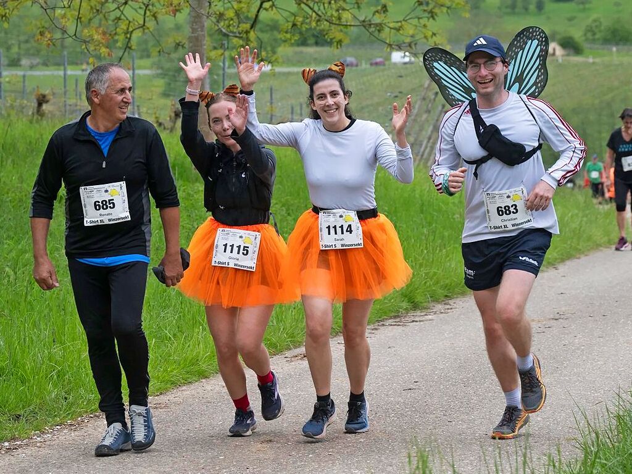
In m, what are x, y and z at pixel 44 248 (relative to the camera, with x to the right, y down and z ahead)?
(-1.44, 0.06, 10.38)

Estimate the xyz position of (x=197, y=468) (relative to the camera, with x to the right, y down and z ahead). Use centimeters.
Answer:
(-59, 115, 974)

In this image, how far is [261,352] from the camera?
11.0 metres

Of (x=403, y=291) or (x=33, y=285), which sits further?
(x=403, y=291)

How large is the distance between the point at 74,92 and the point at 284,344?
28492 mm

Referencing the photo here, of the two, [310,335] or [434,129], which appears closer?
[310,335]

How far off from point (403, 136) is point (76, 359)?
3.54 meters

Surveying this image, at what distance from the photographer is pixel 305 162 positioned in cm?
1094

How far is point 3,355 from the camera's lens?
1260cm

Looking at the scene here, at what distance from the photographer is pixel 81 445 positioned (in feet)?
35.1

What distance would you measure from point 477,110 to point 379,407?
7.57ft

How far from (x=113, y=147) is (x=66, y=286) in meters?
6.70

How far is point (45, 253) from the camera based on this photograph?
1045 cm

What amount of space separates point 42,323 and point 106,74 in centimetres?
425

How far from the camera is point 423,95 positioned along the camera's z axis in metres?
41.5

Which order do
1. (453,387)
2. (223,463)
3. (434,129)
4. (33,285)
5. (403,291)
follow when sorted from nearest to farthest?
(223,463), (453,387), (33,285), (403,291), (434,129)

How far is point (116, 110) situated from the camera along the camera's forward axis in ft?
33.6

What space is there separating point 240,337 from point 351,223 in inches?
34.4

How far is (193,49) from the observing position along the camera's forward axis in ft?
82.0

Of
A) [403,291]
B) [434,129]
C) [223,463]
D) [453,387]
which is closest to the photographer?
[223,463]

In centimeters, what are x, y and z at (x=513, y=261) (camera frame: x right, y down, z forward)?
(105, 13, 1037)

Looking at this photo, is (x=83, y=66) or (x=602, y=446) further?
(x=83, y=66)

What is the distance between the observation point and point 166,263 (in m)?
10.5
